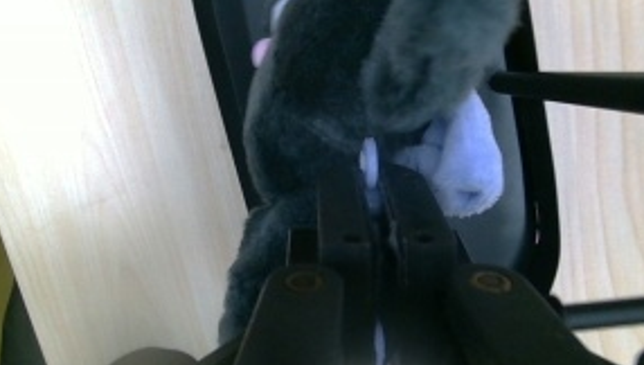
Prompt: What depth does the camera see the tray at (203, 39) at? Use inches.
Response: 10.3 in.

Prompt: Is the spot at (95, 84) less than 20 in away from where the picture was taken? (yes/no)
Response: Yes.

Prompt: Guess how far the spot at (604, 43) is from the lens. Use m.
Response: 0.253 m.

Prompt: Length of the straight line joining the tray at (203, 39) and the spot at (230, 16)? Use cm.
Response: 1.9 cm.

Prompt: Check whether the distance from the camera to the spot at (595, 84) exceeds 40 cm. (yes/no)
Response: No.

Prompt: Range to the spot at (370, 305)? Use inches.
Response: 3.0 in.

